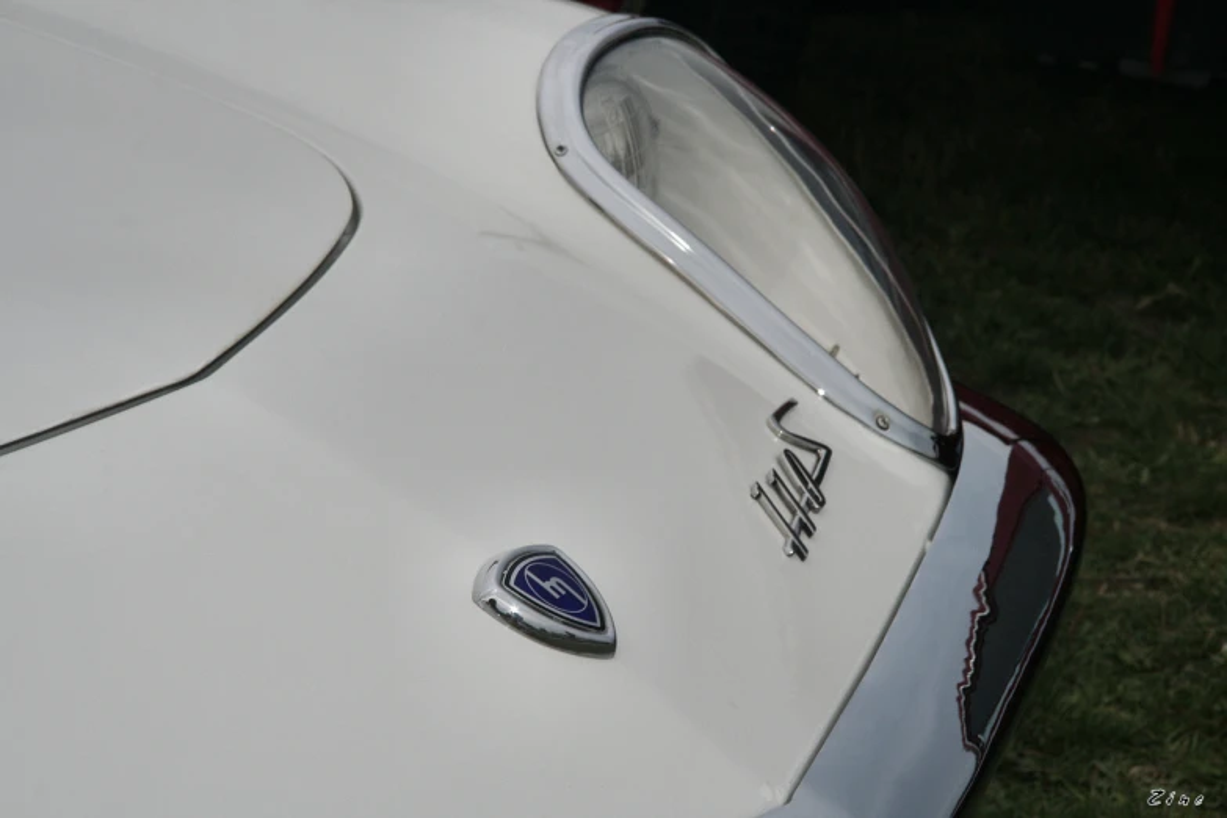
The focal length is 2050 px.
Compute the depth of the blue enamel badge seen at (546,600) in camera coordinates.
around 930 millimeters
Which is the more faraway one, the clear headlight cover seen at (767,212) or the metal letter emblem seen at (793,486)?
the clear headlight cover
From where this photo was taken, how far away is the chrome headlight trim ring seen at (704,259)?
around 1159 millimeters
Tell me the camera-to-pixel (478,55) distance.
around 1250 millimeters
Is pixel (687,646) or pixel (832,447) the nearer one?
pixel (687,646)
